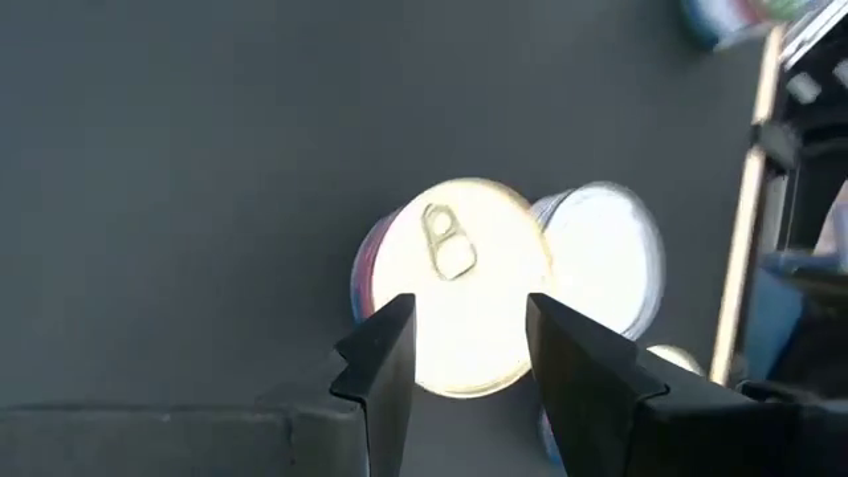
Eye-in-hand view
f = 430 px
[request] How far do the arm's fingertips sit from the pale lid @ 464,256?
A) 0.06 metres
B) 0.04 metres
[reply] A
